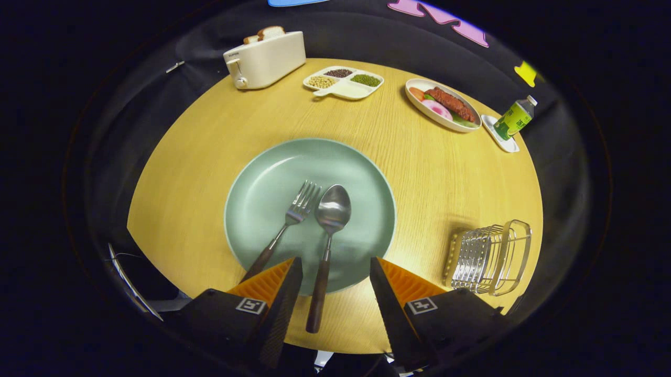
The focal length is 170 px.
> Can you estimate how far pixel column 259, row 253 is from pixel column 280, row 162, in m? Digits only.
0.137
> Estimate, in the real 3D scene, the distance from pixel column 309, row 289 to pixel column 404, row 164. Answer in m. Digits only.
0.229
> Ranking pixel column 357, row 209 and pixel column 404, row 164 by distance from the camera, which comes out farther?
pixel column 404, row 164
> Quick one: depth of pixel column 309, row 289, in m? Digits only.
0.159
